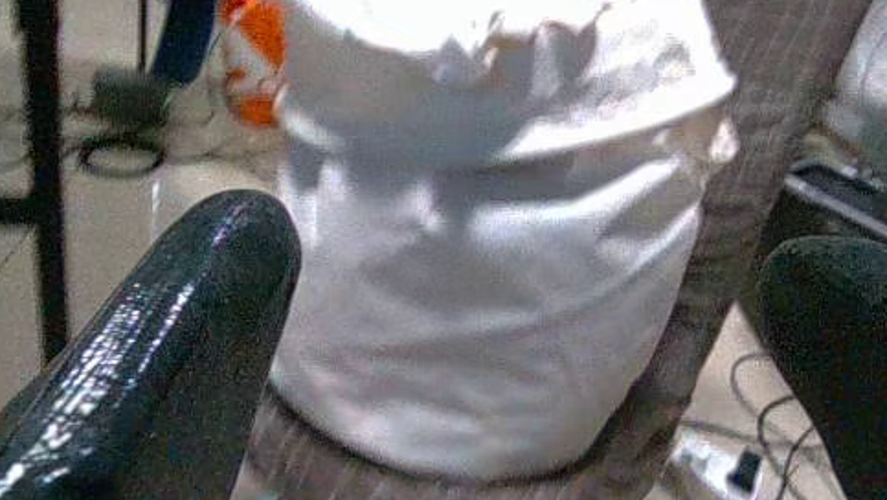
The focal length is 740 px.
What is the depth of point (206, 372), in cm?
7.2
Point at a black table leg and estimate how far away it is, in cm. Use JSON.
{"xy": [44, 193], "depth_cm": 66.4}
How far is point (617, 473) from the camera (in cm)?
59.3
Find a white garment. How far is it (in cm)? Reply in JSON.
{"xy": [502, 116], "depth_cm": 44.7}
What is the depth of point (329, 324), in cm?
55.8
